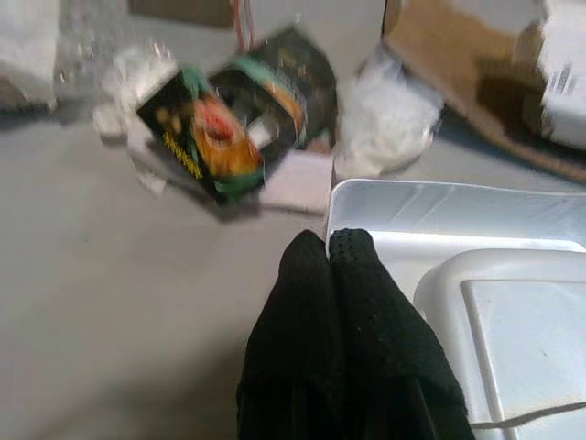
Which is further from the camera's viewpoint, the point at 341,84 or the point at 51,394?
the point at 341,84

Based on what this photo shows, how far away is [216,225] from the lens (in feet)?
0.596

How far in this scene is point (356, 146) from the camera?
0.598ft

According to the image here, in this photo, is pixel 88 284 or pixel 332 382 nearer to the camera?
pixel 332 382

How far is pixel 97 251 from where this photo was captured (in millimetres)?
172

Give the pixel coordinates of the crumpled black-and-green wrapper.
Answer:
[237,120]

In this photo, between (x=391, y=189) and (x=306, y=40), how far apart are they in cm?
12.3

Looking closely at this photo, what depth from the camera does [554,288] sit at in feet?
0.334

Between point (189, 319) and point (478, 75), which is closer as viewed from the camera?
point (189, 319)

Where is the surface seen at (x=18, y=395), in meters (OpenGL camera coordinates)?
(-0.104, -0.066, -0.139)

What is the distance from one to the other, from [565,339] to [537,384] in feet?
0.047

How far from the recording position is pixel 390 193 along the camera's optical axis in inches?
4.85

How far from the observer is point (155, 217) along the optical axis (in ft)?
0.601

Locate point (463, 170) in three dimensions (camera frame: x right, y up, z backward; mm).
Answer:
(93, 26, -206)

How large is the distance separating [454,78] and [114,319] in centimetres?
22.7

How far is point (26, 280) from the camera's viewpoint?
0.533ft

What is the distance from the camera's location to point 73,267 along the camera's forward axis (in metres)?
0.167

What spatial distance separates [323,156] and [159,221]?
0.087 m
